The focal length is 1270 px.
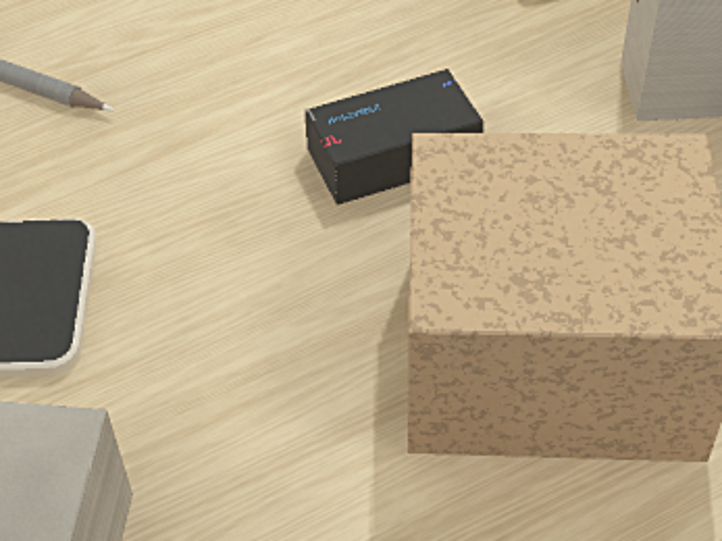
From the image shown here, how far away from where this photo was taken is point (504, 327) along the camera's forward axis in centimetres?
39.8

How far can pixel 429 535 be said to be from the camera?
433mm

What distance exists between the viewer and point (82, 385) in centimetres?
47.5

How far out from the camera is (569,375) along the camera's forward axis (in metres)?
0.412

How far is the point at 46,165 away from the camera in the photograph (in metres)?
0.551

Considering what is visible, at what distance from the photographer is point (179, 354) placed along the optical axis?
0.483 metres

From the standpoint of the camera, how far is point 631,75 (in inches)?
22.19

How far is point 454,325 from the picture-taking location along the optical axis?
0.399 meters
